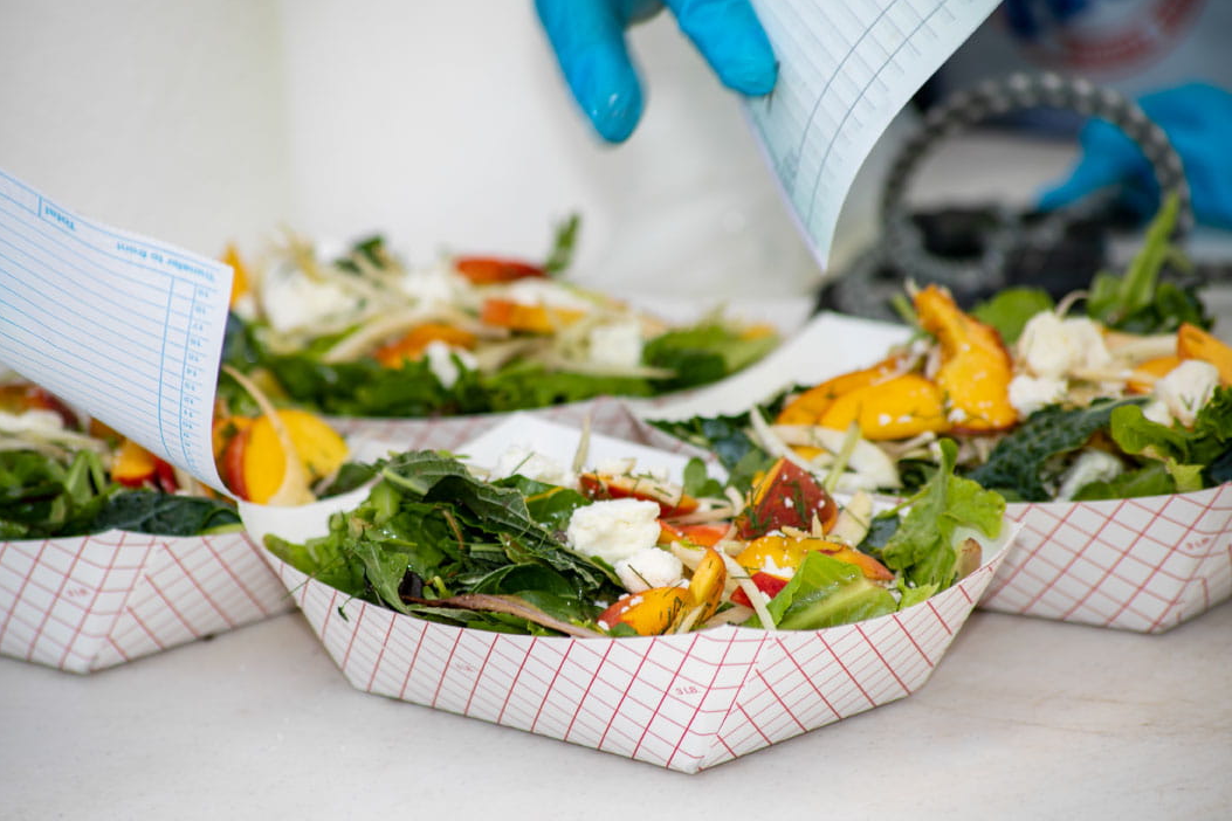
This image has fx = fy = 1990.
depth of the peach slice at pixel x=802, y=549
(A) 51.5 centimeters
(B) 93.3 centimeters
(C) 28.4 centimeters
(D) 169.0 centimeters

(A) 51.5 centimeters

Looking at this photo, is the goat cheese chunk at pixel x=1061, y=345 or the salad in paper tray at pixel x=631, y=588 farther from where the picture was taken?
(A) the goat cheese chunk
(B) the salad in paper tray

(A) the goat cheese chunk

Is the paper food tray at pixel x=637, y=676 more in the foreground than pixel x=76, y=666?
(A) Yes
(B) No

(A) Yes

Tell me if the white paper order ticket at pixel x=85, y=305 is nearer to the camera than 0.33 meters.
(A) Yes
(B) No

(B) No

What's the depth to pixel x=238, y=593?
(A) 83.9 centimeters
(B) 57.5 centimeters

(B) 57.5 centimeters

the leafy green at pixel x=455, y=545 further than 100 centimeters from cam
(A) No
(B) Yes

(A) No

